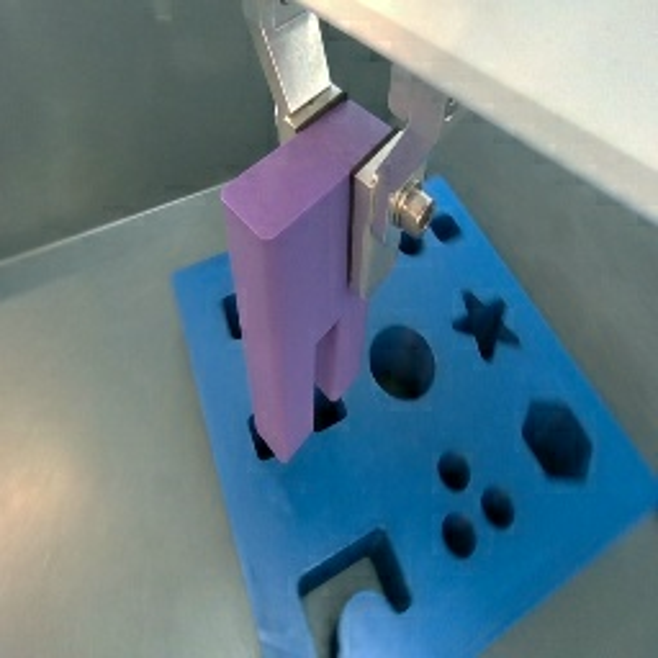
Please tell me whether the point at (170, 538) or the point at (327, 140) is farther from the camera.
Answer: The point at (170, 538) is deeper.
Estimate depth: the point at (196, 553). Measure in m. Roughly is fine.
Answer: Roughly 0.24 metres.
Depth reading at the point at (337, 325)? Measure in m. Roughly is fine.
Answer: About 0.16 metres.
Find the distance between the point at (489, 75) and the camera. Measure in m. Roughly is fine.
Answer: Depth: 0.07 metres.
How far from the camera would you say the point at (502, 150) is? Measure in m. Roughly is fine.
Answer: Roughly 0.36 metres.
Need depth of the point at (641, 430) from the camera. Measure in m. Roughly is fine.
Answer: Roughly 0.28 metres.
